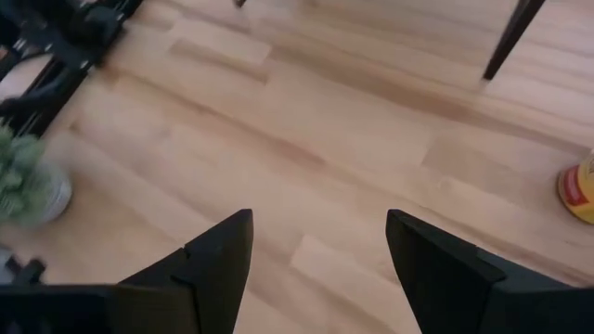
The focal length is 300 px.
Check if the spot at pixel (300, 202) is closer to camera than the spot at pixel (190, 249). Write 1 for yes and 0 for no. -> 0
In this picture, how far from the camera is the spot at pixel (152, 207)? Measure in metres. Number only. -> 0.428
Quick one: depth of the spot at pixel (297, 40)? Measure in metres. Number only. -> 0.463
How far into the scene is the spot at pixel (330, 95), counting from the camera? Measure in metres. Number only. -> 0.421
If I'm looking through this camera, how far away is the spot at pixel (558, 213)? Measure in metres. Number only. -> 0.316
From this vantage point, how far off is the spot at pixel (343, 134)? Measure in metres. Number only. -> 0.398
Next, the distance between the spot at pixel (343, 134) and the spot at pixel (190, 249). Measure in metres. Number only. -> 0.343
